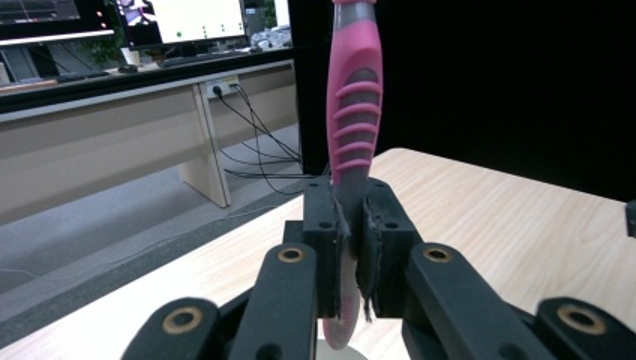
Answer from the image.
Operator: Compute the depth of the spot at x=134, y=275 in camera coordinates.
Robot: 1.41 meters
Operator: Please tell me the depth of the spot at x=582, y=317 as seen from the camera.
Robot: 0.05 meters
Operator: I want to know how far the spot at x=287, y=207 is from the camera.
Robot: 0.50 meters
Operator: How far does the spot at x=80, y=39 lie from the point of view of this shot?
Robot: 1.55 meters
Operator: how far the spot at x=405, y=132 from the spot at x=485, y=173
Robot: 0.81 meters
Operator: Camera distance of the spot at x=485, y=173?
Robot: 0.54 meters
